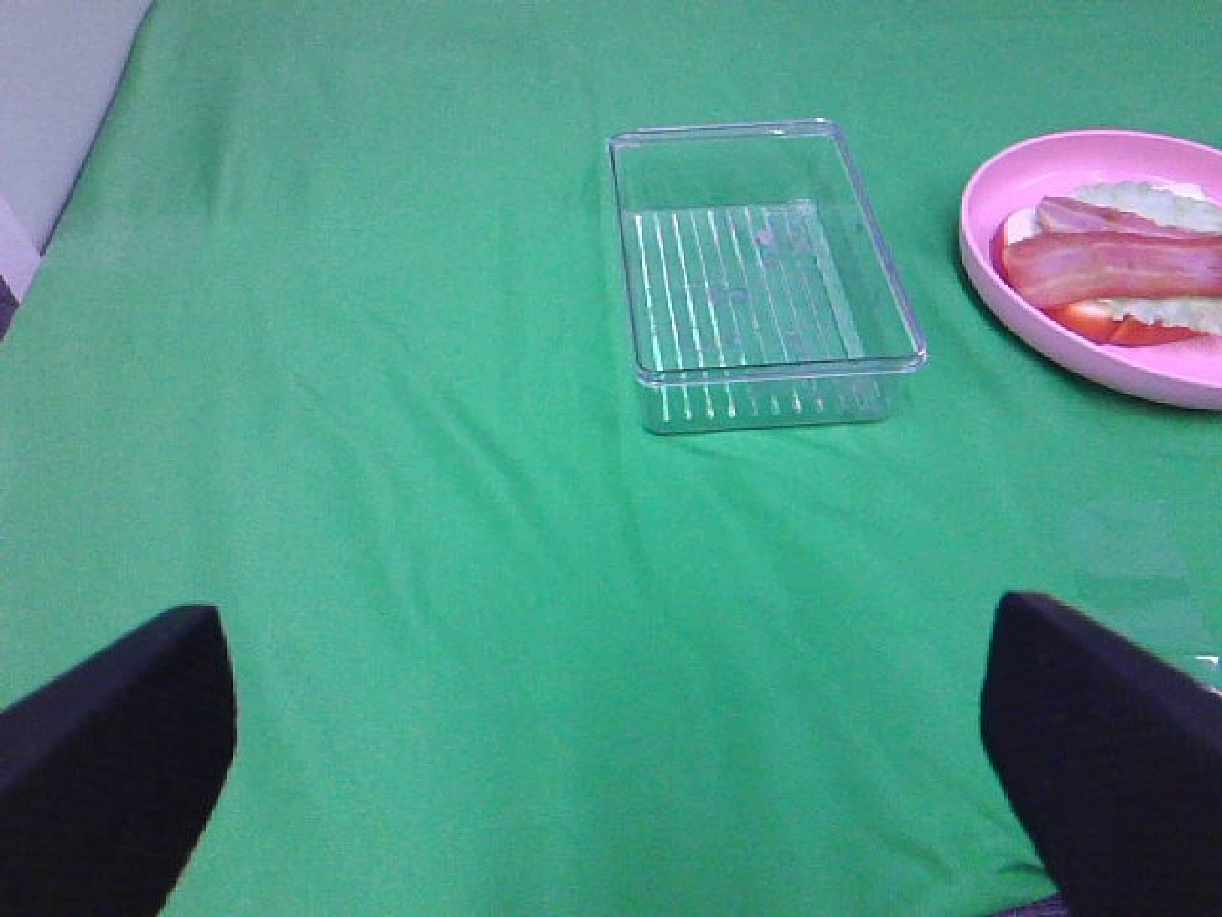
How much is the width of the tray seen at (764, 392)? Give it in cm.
14.1 cm.
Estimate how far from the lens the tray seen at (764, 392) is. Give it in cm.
45.9 cm.
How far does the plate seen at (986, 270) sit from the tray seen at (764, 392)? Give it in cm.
14.0 cm.
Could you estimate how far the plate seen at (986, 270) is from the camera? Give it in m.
0.492 m.
